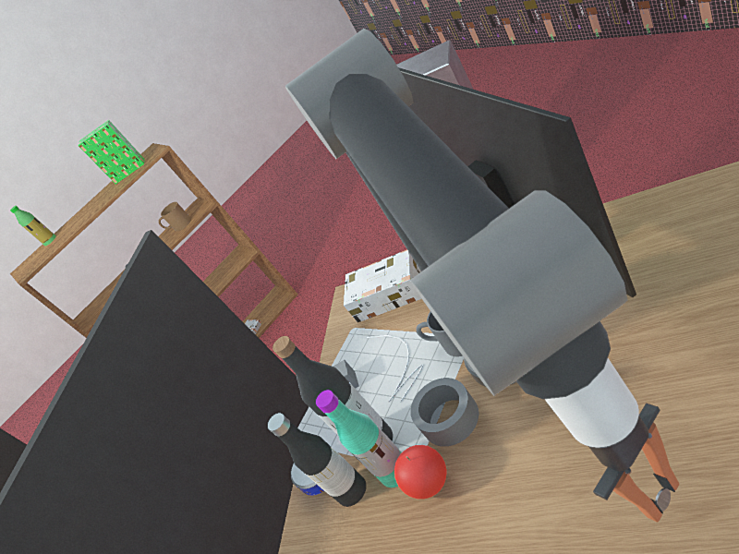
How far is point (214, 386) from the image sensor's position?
1.520 metres

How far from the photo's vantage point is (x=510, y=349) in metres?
0.374

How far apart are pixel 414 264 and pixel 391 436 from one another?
405 mm

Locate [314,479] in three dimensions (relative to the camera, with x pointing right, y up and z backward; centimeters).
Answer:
(-8.9, -33.0, -101.7)

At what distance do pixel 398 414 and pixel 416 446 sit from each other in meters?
0.157

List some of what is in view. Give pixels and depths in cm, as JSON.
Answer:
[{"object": "coin", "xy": [663, 499], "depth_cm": 54.3}, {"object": "box", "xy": [381, 286], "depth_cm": 133.4}]

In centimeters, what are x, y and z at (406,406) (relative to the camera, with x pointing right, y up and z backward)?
(6.9, -24.0, -115.7)

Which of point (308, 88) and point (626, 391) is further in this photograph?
point (308, 88)

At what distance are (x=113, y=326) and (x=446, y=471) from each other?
75.3 centimetres

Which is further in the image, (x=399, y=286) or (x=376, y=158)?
(x=399, y=286)

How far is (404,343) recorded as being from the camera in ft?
4.170

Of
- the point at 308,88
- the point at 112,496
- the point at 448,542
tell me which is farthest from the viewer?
the point at 112,496

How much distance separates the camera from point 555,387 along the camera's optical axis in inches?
16.40

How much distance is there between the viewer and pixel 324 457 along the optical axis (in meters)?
0.999

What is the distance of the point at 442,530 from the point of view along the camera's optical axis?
0.957 metres

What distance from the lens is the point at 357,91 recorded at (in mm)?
601

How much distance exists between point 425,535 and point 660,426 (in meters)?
0.385

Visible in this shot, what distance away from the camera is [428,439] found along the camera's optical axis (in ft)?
3.536
